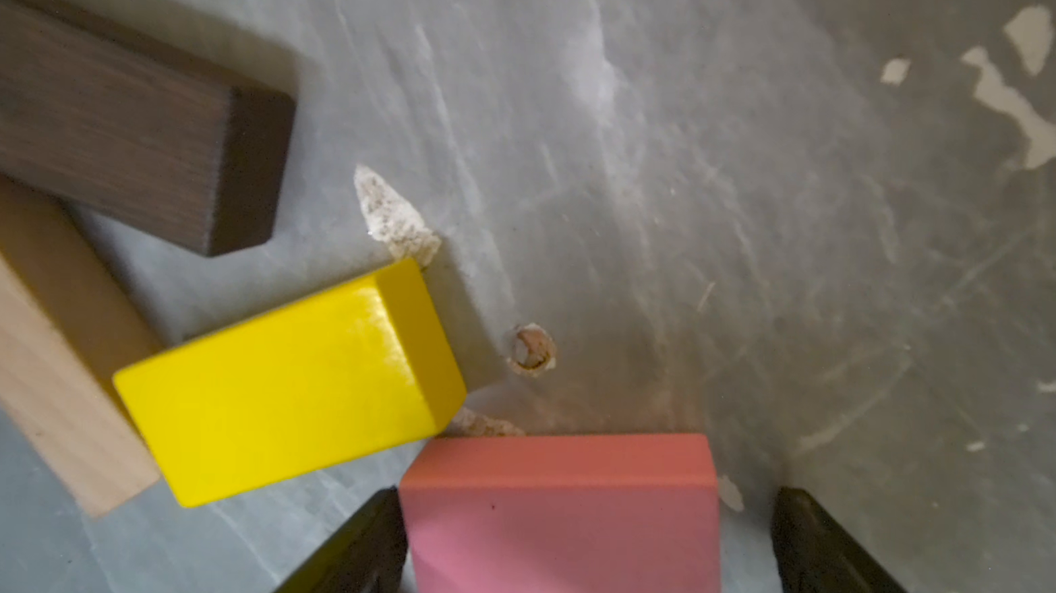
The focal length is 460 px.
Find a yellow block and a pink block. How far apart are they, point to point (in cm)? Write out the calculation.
Yellow block: pixel (291, 387), depth ≈ 8.4 cm
Pink block: pixel (564, 524), depth ≈ 8.6 cm
Offset across the image ≈ 5.6 cm
Depth offset = 8.6 − 8.4 = 0.2 cm
Total distance = √(offset across the image² + depth offset²) = √(5.6² + 0.2²) = 5.6 cm
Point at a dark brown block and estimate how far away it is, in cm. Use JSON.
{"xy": [95, 114], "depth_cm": 7.7}
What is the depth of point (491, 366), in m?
0.10
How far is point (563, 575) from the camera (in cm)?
8.8
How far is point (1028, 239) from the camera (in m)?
0.08
